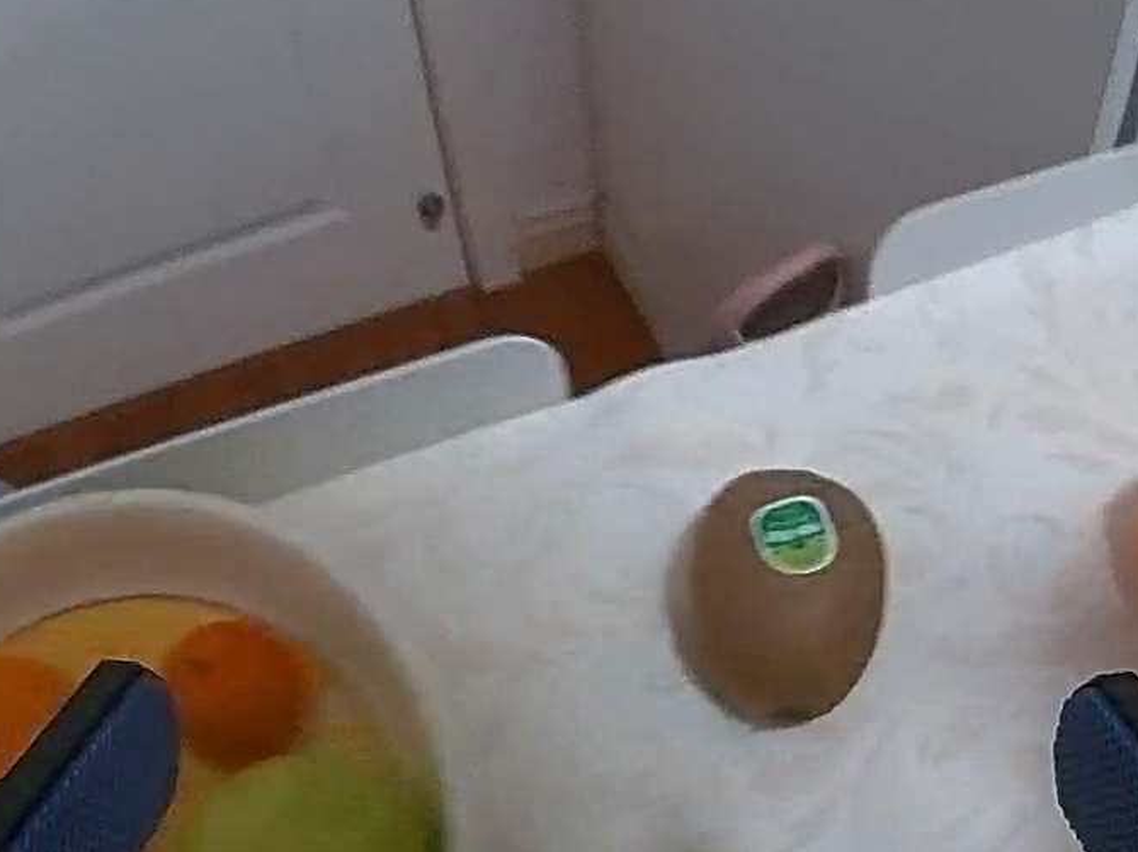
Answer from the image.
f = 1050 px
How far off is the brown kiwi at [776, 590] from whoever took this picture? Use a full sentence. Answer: The brown kiwi at [776, 590] lies at roughly 23.2 centimeters from the camera.
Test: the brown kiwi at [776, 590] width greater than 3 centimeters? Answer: yes
